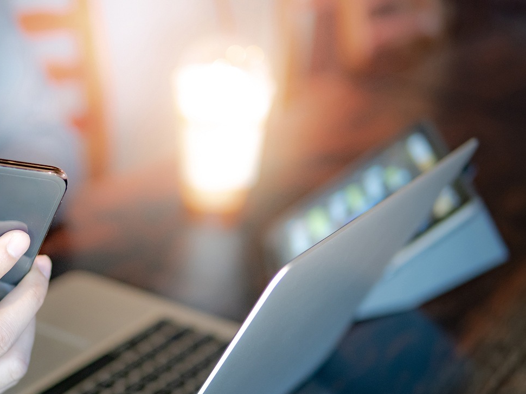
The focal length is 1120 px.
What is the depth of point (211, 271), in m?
0.879
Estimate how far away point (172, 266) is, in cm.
89.0
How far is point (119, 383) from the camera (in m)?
0.702
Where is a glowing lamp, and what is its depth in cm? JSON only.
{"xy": [222, 122], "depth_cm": 93.8}
